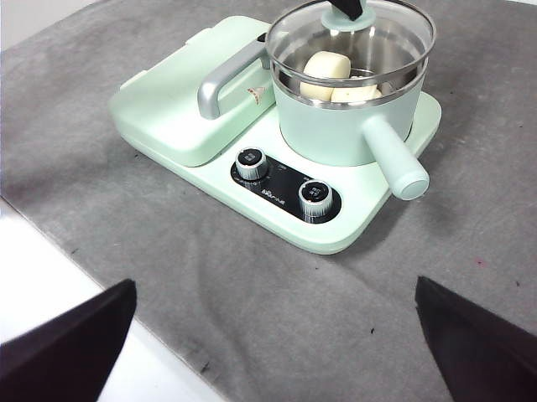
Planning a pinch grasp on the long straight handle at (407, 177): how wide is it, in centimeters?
2.7 cm
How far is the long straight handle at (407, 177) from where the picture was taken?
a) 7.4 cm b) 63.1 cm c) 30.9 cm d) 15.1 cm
c
